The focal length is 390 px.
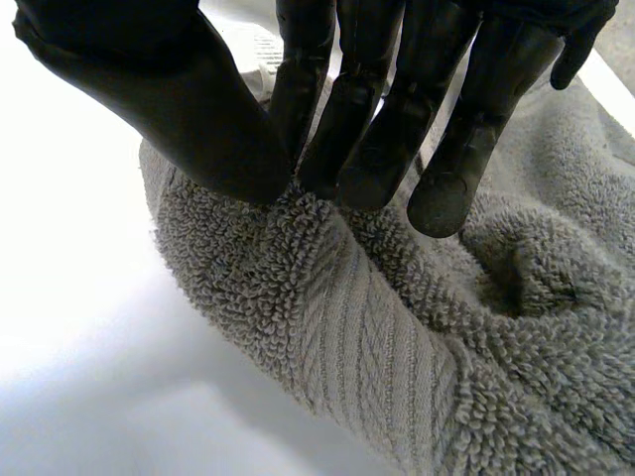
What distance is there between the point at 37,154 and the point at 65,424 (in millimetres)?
187

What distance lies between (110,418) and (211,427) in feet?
0.195

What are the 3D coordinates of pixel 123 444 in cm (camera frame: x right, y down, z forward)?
(-11.1, 12.3, 22.6)

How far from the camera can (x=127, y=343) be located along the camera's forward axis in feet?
0.816

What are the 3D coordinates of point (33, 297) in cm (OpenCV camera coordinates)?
(-17.8, 4.0, 24.6)

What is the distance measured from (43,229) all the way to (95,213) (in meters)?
0.033

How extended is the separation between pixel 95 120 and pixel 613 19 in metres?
0.792

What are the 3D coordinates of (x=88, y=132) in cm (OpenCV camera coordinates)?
(-17.3, -7.9, 29.9)

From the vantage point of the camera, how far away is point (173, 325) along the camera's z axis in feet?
0.853

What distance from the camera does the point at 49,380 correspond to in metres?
0.231

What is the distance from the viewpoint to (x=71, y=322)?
0.806 feet

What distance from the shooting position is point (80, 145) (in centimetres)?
29.3

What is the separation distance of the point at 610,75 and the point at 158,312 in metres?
0.754

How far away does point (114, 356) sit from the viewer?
24.4 cm

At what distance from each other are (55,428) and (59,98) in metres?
0.238

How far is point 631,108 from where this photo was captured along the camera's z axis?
0.594 m

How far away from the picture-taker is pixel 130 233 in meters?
0.277

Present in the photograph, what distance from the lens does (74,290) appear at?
0.253 metres
